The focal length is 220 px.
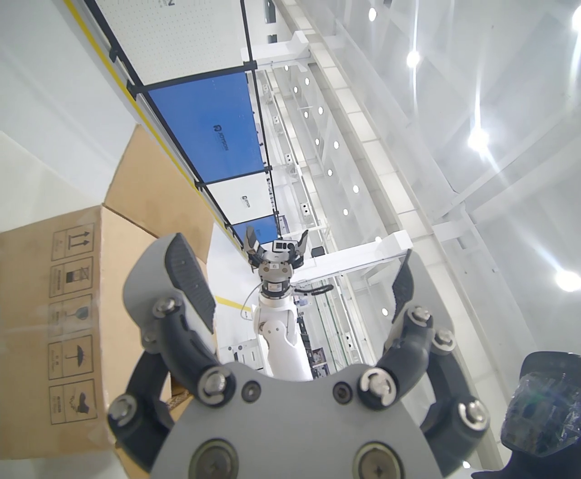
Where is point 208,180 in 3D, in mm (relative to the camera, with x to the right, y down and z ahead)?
(-1268, -856, 3105)

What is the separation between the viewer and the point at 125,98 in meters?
1.772

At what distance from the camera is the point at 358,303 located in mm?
6897

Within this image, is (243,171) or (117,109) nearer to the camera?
(117,109)

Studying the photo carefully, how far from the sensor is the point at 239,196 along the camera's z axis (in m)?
3.632

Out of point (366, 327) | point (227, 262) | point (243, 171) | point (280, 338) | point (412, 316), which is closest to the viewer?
point (412, 316)

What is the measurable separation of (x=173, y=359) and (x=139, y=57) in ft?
8.247

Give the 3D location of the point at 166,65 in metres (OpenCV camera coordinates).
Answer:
(-1.104, -1.476, 1.742)

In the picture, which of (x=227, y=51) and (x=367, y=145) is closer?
(x=227, y=51)

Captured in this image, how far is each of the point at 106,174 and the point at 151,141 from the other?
153.8cm

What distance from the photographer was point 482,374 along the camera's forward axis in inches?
159.93

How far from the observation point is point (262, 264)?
0.447 meters

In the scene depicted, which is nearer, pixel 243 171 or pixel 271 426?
pixel 271 426

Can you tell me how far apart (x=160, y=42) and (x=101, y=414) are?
240.1 centimetres

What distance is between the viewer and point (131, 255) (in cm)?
25.4

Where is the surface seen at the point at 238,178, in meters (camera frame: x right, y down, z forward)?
(-0.867, -0.917, 3.217)

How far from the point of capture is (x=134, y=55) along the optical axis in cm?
161.3

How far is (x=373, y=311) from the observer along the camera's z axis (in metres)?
6.755

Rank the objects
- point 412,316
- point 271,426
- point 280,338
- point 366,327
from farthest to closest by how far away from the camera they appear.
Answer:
point 366,327, point 280,338, point 412,316, point 271,426

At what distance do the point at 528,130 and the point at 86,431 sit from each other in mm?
4818

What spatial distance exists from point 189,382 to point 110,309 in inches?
8.26

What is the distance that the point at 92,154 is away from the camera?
1.274 m

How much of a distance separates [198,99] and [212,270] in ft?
6.781
